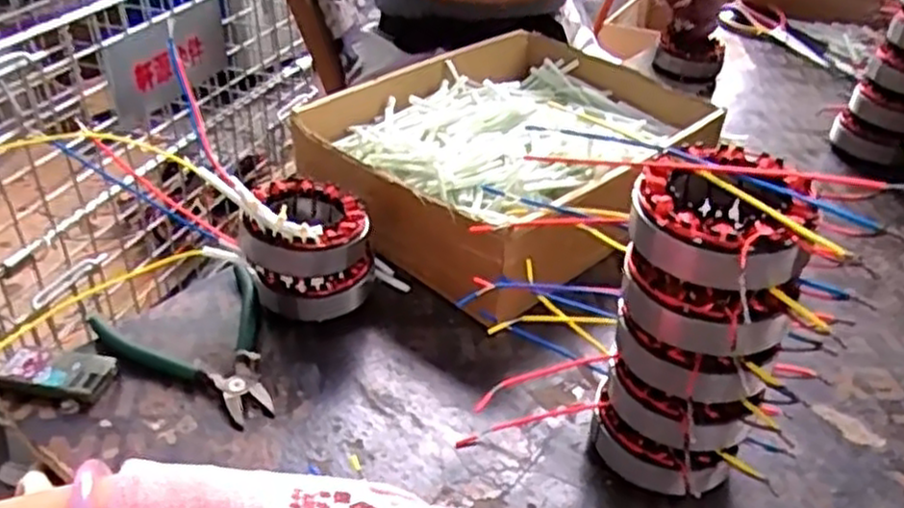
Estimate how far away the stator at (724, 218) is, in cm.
38.6
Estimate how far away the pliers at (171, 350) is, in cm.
52.3
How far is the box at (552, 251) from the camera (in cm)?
69.3
